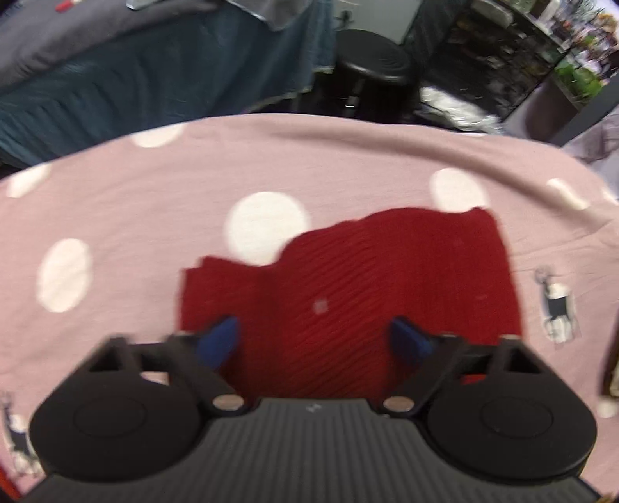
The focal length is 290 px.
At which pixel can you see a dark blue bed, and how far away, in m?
(114, 76), 0.498 m

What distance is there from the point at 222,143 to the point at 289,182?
85 mm

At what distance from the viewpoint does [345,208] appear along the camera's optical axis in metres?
0.27

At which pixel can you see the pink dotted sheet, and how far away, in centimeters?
[153,216], 23.5 centimeters

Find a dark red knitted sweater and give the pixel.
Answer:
[368, 279]

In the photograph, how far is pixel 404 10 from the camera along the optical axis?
34.76 inches

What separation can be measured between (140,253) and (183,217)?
0.05 m

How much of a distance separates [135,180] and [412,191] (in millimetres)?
280

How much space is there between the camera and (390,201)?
0.27m

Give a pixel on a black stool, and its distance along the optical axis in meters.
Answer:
(372, 60), 0.778 meters

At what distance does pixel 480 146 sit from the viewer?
11.58 inches

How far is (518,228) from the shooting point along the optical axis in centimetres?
27.1

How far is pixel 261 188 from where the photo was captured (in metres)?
0.26

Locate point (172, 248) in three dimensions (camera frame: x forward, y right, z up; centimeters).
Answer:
(22.7, -11.6, 0.2)

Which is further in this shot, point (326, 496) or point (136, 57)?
point (136, 57)

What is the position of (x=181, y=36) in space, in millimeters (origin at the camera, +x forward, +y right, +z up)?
(440, -270, 447)

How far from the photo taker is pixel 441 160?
11.68 inches

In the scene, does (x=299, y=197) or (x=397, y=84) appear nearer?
(x=299, y=197)

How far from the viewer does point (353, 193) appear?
27.2 cm

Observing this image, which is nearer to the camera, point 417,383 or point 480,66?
point 417,383

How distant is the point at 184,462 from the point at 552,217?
0.42 metres
